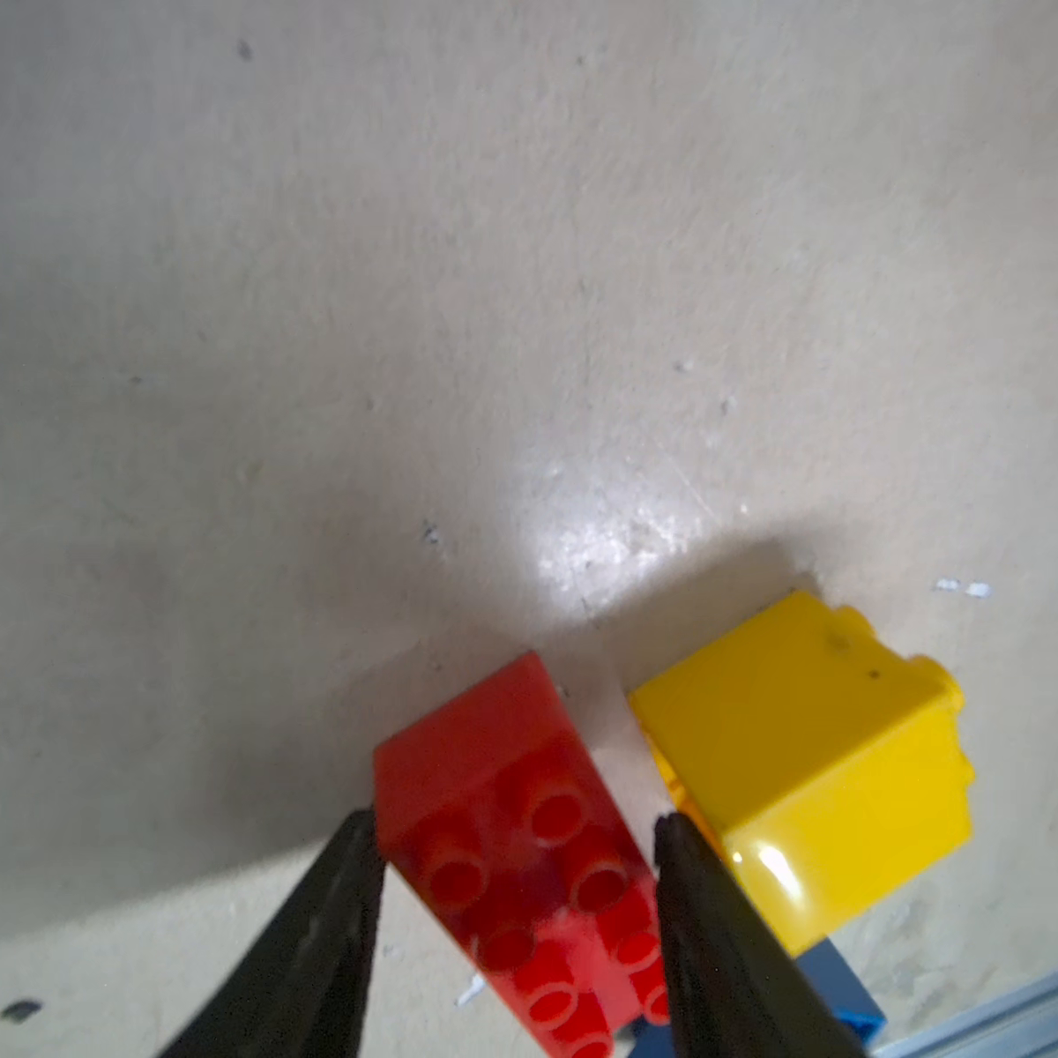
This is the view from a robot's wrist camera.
If a robot misplaced the red lego at pixel column 502, row 778 onto the yellow lego at pixel column 804, row 761's location, which direction in the image fixes it, left or right?
Answer: Left
If detections are sorted by top-left-origin y in descending order, which comes first, the yellow lego at pixel column 804, row 761 or the blue lego at pixel column 837, row 979?
Answer: The blue lego
Looking from the camera, should the label 'the yellow lego at pixel column 804, row 761 is on the right of the red lego at pixel column 502, row 778' be rejected?
Answer: No
Where would the blue lego at pixel column 837, row 979 land, bottom or top, once the image is given a quarter-turn counterclockwise?
Answer: Top
After turning the picture upside down, would the red lego at pixel column 502, row 778 end up nearer the bottom edge than the blue lego at pixel column 837, row 979?
Answer: Yes
